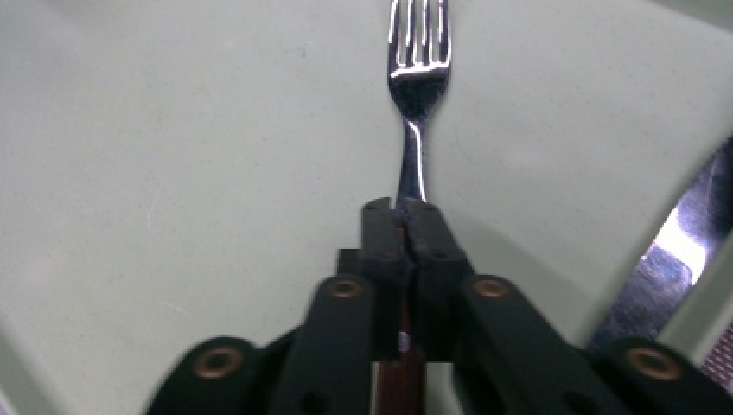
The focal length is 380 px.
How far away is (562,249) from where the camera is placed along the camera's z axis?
0.394 feet

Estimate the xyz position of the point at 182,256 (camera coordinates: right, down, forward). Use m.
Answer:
(-0.075, 0.020, 0.153)

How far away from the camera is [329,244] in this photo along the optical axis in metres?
0.139

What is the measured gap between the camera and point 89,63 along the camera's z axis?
0.626 feet

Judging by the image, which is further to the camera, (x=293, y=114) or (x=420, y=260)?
(x=293, y=114)

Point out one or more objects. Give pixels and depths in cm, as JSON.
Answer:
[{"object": "knife", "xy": [669, 251], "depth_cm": 11.0}, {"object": "fork", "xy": [419, 95], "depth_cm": 14.3}]

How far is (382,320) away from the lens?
0.254 ft

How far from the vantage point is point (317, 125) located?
15.1cm

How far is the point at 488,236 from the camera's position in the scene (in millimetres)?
126

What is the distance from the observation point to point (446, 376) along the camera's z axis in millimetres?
97

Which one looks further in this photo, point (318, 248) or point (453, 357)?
point (318, 248)

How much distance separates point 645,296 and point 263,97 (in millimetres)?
154

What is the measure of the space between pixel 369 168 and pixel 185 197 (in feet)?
0.262

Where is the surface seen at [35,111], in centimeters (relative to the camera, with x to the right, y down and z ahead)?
(-17.0, -4.9, 19.2)

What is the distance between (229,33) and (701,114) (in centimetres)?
18.6

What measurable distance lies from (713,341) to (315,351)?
10.5 cm

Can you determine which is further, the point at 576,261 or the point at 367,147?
the point at 367,147

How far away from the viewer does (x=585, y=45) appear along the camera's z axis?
0.133 meters
